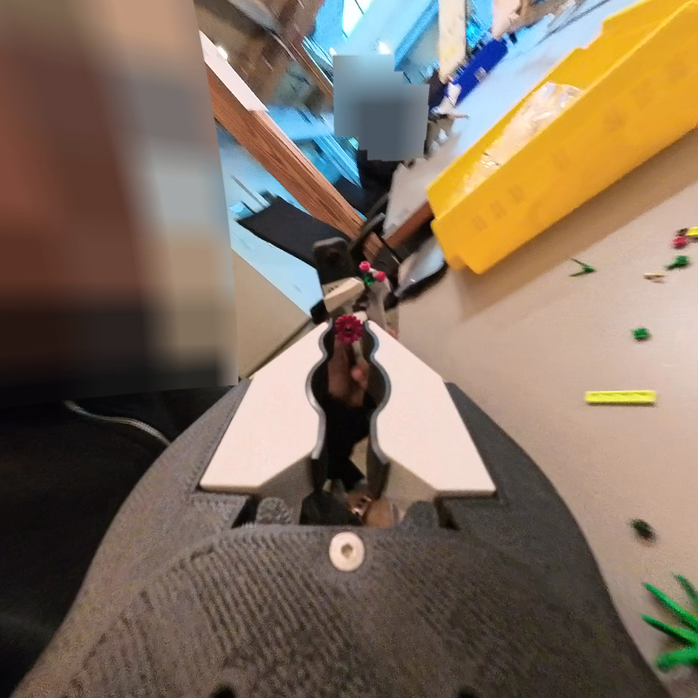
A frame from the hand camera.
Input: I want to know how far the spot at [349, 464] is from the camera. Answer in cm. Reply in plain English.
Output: 40.4 cm or so.
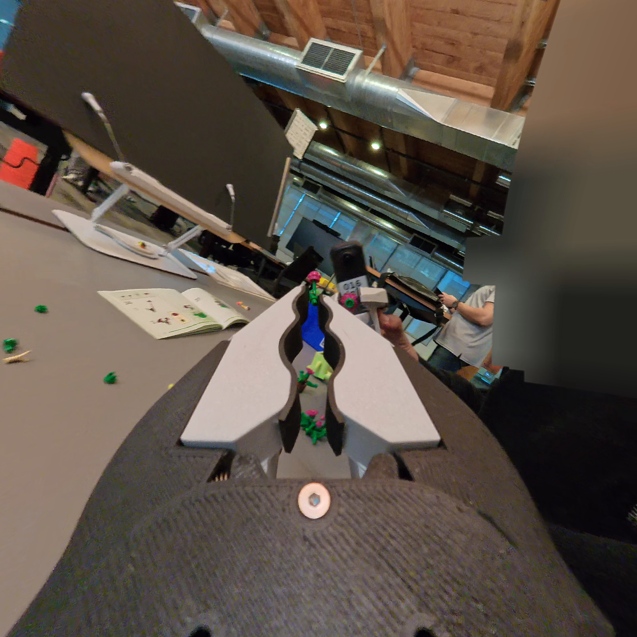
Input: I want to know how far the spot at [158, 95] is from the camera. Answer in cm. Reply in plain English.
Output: 43.1 cm or so.
